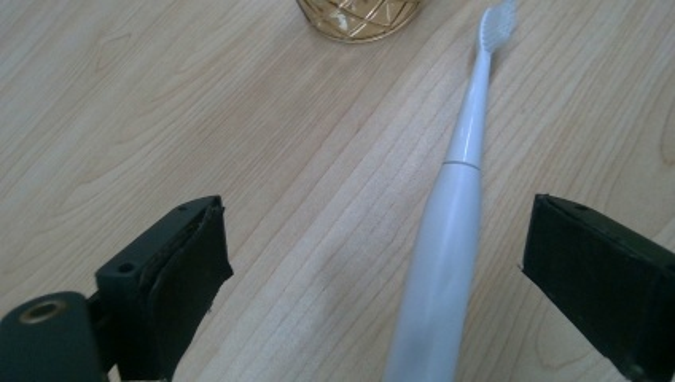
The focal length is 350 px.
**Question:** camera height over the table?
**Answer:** about 158 mm

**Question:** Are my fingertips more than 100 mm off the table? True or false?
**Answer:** false

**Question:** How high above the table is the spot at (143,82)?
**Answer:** about 0 mm

